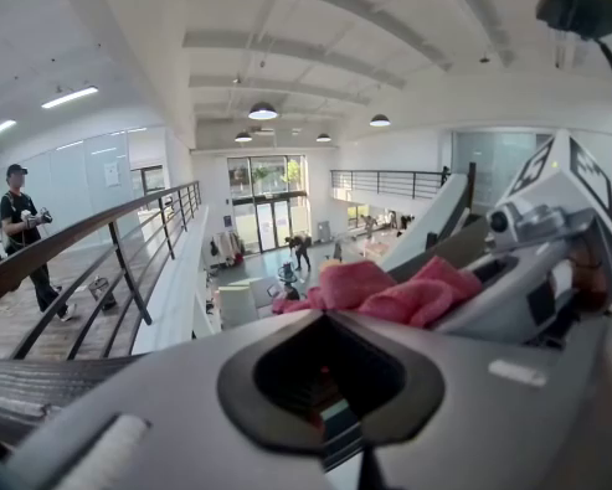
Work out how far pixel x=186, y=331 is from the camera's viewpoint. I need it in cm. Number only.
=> 137
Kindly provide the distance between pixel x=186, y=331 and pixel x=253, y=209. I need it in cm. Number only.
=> 666
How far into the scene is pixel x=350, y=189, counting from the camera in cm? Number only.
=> 732
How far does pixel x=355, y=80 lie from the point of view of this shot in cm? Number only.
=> 371
